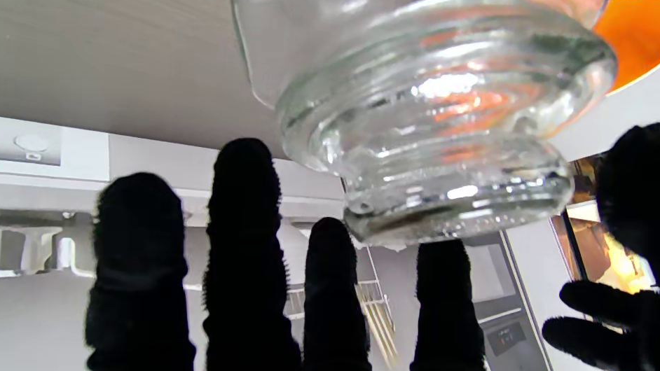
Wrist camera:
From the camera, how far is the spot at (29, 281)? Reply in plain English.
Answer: The camera is separated from the spot at (29, 281) by 30.0 cm.
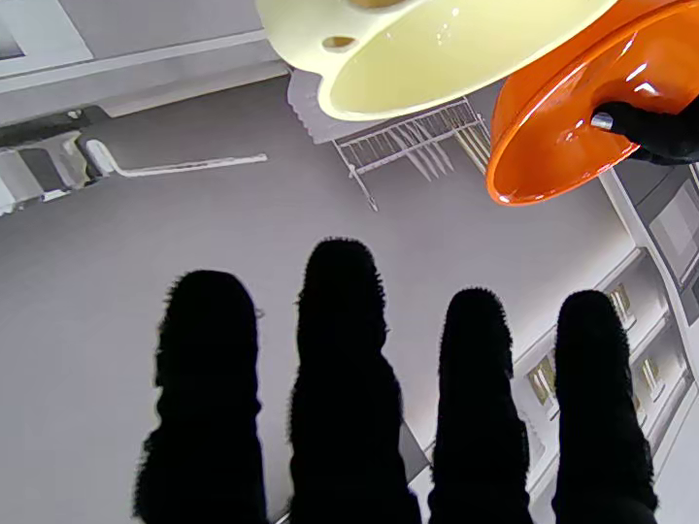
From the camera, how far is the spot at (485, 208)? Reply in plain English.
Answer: The camera is separated from the spot at (485, 208) by 60.5 cm.
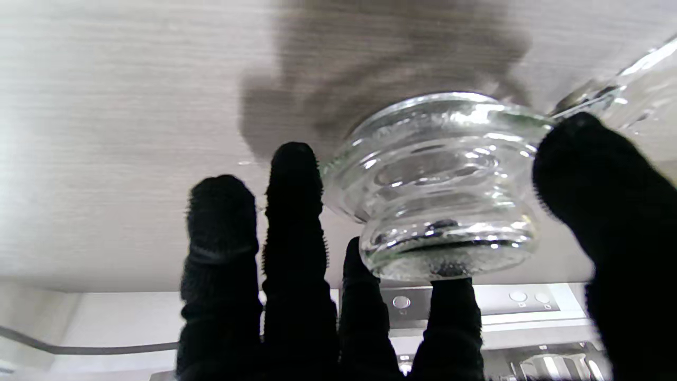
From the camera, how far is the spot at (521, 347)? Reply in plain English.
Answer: The camera is separated from the spot at (521, 347) by 43.6 cm.
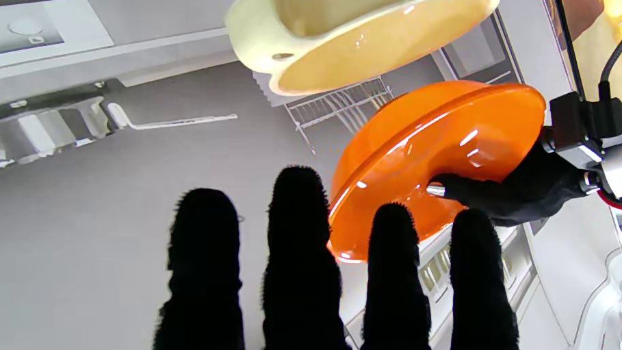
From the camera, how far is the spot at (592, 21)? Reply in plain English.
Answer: The camera is separated from the spot at (592, 21) by 198.7 cm.
